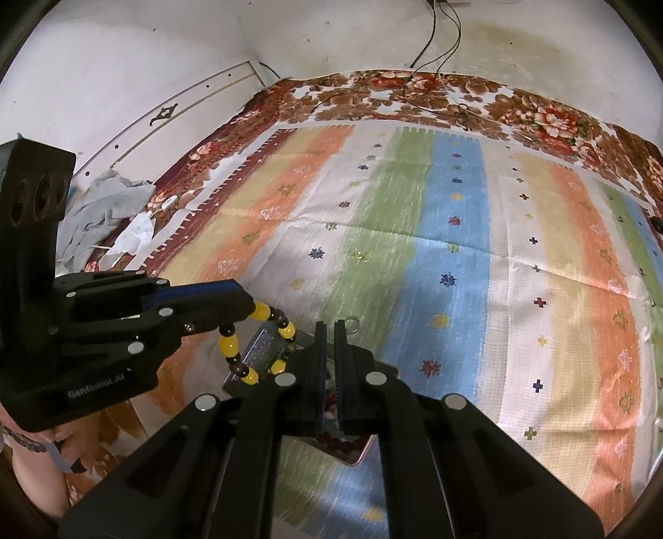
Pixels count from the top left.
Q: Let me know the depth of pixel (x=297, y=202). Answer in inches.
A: Estimated at 18 in.
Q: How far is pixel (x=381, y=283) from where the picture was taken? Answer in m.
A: The depth is 0.33 m.
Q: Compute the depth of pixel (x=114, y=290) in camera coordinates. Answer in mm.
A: 103 mm.
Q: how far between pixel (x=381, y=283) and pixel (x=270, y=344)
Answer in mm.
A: Best guess: 162 mm.
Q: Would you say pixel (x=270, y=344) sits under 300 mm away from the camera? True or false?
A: true
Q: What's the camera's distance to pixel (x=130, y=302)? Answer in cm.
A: About 11 cm from the camera.
